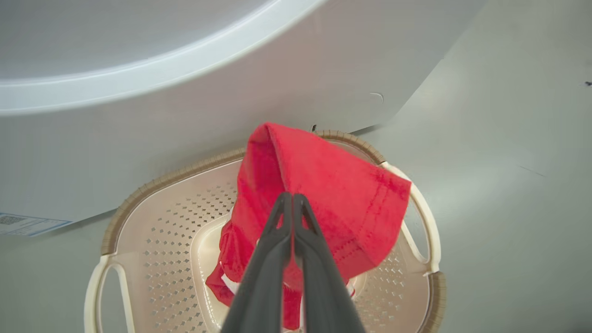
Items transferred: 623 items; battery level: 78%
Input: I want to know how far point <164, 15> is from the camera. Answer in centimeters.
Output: 12.7
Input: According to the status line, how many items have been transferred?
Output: The status line reports that 623 items have been transferred.
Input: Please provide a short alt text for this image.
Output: A gripper is positioned over red fabric in a pale perforated basket beside a white appliance-like object.
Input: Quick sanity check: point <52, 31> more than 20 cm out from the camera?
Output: No
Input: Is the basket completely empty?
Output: No, the basket is not empty.
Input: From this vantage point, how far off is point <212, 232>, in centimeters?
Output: 30.1
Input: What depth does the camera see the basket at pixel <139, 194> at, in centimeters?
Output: 20.0
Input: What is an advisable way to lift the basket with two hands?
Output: By the handles at both ends.
